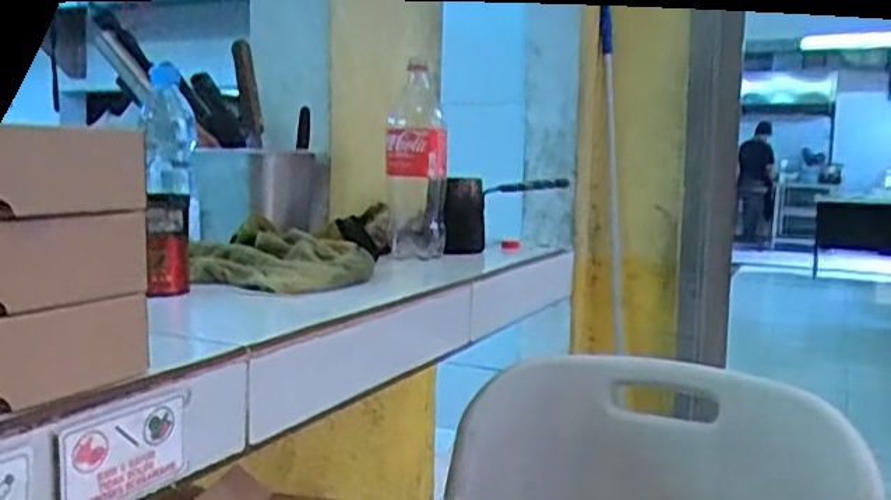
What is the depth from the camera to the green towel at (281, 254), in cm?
93.1
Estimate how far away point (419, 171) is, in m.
1.085
